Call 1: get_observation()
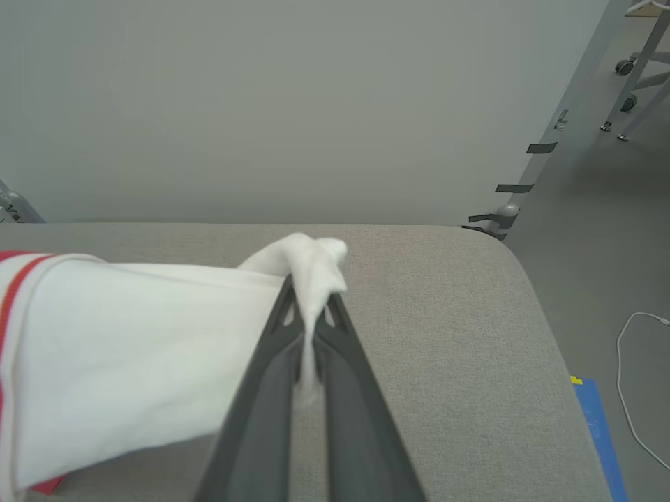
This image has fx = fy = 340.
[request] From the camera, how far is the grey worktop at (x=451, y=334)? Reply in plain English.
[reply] Looking through the camera, the grey worktop at (x=451, y=334) is about 421 millimetres away.
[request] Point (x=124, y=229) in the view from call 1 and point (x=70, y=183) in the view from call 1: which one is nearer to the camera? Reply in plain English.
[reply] Comparing how far point (x=124, y=229) in the view from call 1 and point (x=70, y=183) in the view from call 1 are from the camera, the nearer is point (x=124, y=229) in the view from call 1.
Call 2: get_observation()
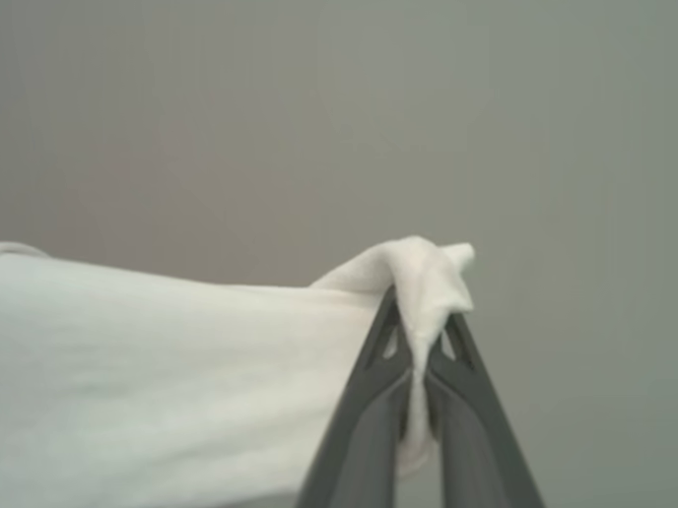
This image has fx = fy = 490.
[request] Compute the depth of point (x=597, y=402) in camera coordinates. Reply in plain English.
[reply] The range from the camera to point (x=597, y=402) is 378 millimetres.
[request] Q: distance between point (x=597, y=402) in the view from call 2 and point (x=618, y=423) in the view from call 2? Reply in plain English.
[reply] In the real scene, point (x=597, y=402) in the view from call 2 and point (x=618, y=423) in the view from call 2 are separated by 37 millimetres, point to point.
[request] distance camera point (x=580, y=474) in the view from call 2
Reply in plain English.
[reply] From the lens, point (x=580, y=474) in the view from call 2 is about 425 millimetres away.
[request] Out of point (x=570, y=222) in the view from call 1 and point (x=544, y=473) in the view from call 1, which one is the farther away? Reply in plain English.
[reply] Of point (x=570, y=222) in the view from call 1 and point (x=544, y=473) in the view from call 1, the one sitting further away is point (x=570, y=222) in the view from call 1.
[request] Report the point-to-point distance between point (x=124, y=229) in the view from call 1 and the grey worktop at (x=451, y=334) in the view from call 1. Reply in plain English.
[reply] The straight-line distance between point (x=124, y=229) in the view from call 1 and the grey worktop at (x=451, y=334) in the view from call 1 is 510 millimetres.
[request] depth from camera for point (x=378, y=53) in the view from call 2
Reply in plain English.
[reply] The estimated depth of point (x=378, y=53) in the view from call 2 from the camera is 270 millimetres.
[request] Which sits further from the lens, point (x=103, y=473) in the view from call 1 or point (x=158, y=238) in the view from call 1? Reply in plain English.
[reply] For point (x=158, y=238) in the view from call 1 versus point (x=103, y=473) in the view from call 1, the deeper object is point (x=158, y=238) in the view from call 1.
